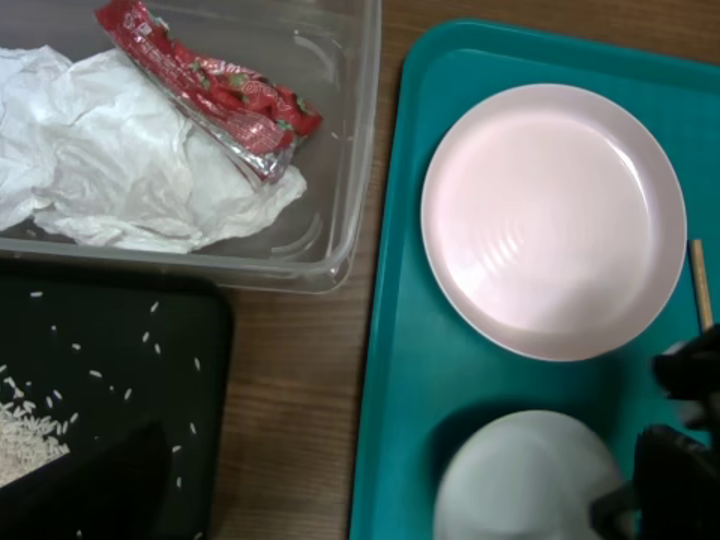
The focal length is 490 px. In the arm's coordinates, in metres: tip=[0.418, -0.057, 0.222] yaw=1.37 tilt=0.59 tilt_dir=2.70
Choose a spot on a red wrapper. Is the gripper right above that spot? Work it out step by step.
Red wrapper: at (245, 110)
Where the gripper would land: (347, 360)
Gap right in the image ≈ -0.065 m
Gap up in the image ≈ 0.148 m
Image right, in the arm's axes = (cos(yaw), sin(yaw)) = (cos(1.37), sin(1.37)) = (0.199, 0.980)
Image up, in the arm's axes = (-sin(yaw), cos(yaw)) = (-0.980, 0.199)
Move = gap right * image right + gap up * image up = -0.065 * (0.199, 0.980) + 0.148 * (-0.980, 0.199) = (-0.158, -0.034) m
New position = tip + move = (0.418, -0.057) + (-0.158, -0.034) = (0.260, -0.091) m
Length of the move = sqrt((-0.158)^2 + (-0.034)^2) = 0.162 m
Lined up (within 0.02 m)? 0.162 >= 0.02, so no
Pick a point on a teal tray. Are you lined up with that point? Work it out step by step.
Teal tray: at (444, 383)
Where the gripper would land: (347, 360)
Gap right in the image ≈ 0.064 m
Gap up in the image ≈ -0.014 m
Image right, in the arm's axes = (cos(yaw), sin(yaw)) = (cos(1.37), sin(1.37)) = (0.199, 0.980)
Image up, in the arm's axes = (-sin(yaw), cos(yaw)) = (-0.980, 0.199)
Move = gap right * image right + gap up * image up = 0.064 * (0.199, 0.980) + (-0.014) * (-0.980, 0.199) = (0.026, 0.060) m
New position = tip + move = (0.418, -0.057) + (0.026, 0.060) = (0.444, 0.003) m
Length of the move = sqrt(0.026^2 + 0.060^2) = 0.065 m
Lined up (within 0.02 m)? 0.065 >= 0.02, so no
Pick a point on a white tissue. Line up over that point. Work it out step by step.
White tissue: at (89, 158)
Where the gripper would land: (347, 360)
Gap right in the image ≈ -0.151 m
Gap up in the image ≈ 0.117 m
Image right, in the arm's axes = (cos(yaw), sin(yaw)) = (cos(1.37), sin(1.37)) = (0.199, 0.980)
Image up, in the arm's axes = (-sin(yaw), cos(yaw)) = (-0.980, 0.199)
Move = gap right * image right + gap up * image up = -0.151 * (0.199, 0.980) + 0.117 * (-0.980, 0.199) = (-0.145, -0.125) m
New position = tip + move = (0.418, -0.057) + (-0.145, -0.125) = (0.273, -0.182) m
Length of the move = sqrt((-0.145)^2 + (-0.125)^2) = 0.191 m
Lined up before the move (within 0.02 m)? 0.191 >= 0.02, so no
